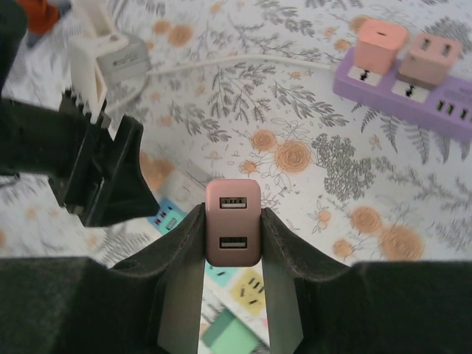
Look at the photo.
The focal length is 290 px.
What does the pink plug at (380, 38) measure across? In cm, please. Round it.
4 centimetres wide.
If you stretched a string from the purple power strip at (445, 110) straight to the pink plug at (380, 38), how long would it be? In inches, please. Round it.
Approximately 4 inches.
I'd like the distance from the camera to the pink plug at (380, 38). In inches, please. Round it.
Roughly 11 inches.
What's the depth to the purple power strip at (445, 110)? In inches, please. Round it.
11 inches or so.
